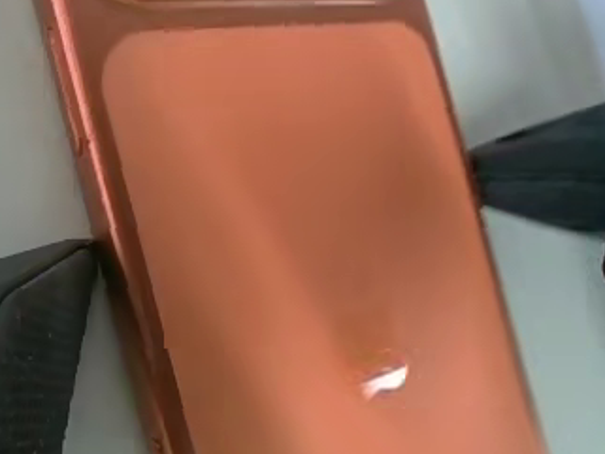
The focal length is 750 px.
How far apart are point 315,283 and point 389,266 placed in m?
0.016

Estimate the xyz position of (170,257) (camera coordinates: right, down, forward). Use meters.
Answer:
(-0.017, 0.004, 0.096)

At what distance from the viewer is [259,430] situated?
10.0 centimetres

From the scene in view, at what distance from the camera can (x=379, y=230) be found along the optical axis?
0.392 ft

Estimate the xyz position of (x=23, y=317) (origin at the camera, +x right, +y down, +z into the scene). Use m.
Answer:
(-0.029, 0.009, 0.076)

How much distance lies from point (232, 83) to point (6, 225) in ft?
0.120

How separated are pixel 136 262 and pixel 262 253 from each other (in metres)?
0.019

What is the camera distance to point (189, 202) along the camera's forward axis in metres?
0.099

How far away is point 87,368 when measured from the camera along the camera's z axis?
9.7 centimetres

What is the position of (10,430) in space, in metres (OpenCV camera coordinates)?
(-0.028, 0.020, 0.072)

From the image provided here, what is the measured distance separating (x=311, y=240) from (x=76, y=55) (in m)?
0.042

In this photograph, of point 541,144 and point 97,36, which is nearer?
point 97,36

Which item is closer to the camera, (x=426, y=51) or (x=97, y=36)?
(x=97, y=36)

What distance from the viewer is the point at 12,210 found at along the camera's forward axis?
96 millimetres

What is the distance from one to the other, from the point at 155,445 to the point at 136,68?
49 mm

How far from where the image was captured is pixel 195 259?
3.87 inches

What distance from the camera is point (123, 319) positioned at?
0.097 meters

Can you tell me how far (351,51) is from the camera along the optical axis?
123 mm

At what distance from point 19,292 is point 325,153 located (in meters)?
0.055

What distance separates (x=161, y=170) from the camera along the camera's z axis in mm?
97

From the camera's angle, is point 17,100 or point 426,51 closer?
point 17,100
